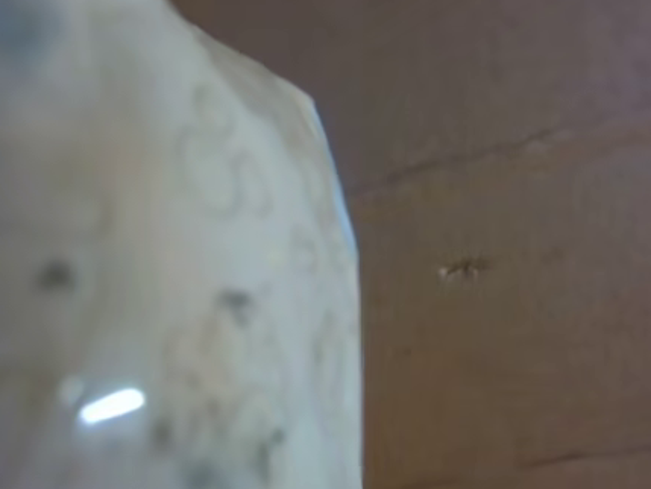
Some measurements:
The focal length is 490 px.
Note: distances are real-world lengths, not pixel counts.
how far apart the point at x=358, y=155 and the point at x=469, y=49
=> About 5.6 cm.
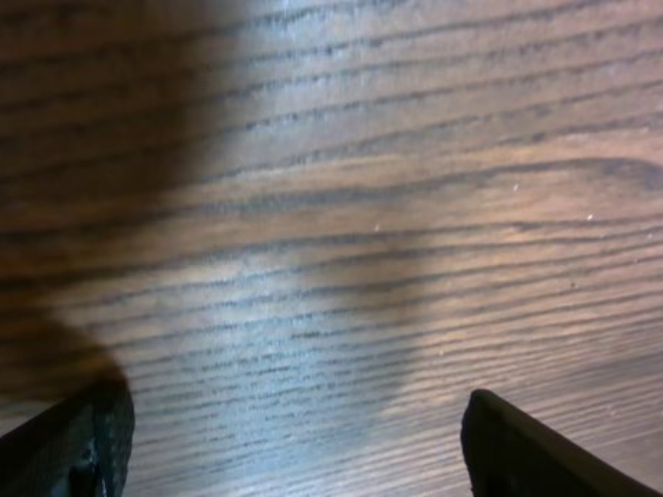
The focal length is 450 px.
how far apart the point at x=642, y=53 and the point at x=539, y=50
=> About 2.6 cm.
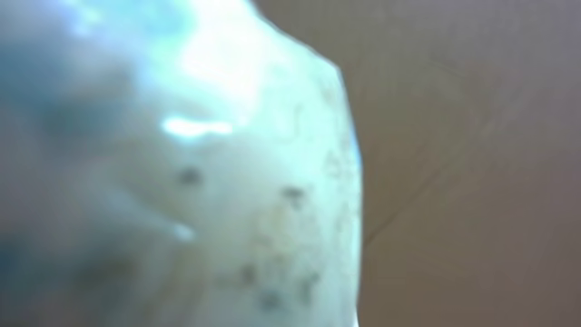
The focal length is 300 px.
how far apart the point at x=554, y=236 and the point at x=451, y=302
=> About 12.8 cm.
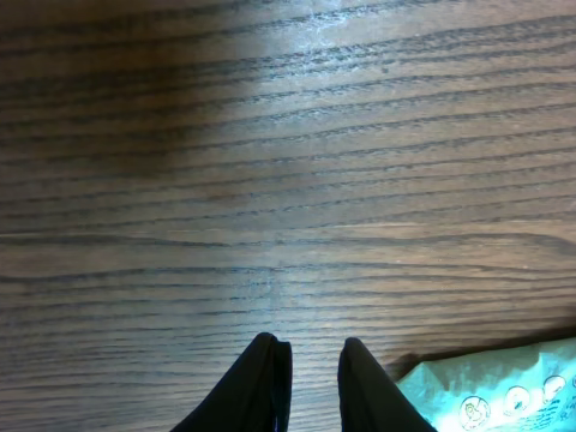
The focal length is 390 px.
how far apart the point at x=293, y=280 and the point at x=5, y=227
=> About 8.7 cm.
